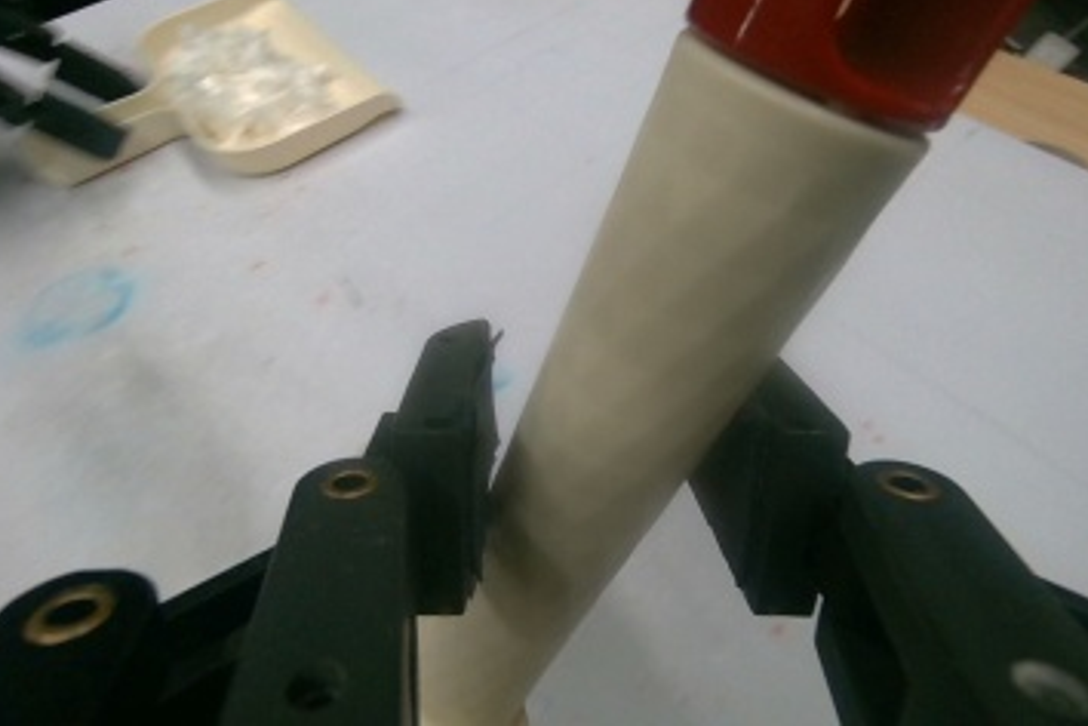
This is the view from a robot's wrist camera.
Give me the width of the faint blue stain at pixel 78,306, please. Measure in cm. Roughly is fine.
My estimate is 5 centimetres.
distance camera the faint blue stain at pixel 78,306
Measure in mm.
I'd estimate 311 millimetres.
